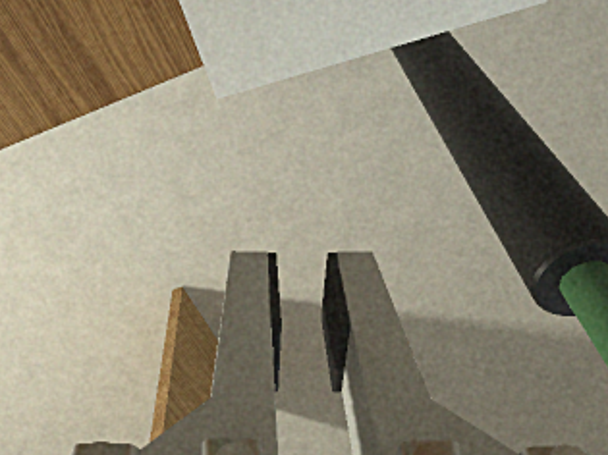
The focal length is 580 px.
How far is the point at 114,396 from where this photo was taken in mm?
2055

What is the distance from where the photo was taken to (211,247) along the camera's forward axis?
65.87 inches

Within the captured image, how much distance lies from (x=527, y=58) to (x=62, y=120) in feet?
4.07

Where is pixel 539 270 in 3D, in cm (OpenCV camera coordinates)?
(19.6, 3.5, 52.4)

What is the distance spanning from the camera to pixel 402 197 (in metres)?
1.61

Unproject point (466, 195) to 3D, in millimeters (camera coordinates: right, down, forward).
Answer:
(431, -89, 1628)

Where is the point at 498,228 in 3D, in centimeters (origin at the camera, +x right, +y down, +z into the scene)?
(18.7, 0.0, 59.5)

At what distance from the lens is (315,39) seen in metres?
0.40

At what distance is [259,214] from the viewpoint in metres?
1.61

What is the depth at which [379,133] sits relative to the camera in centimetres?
148.6

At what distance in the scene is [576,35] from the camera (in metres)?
1.37

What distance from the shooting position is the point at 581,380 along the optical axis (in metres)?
2.15

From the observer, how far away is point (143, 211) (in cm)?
157.5
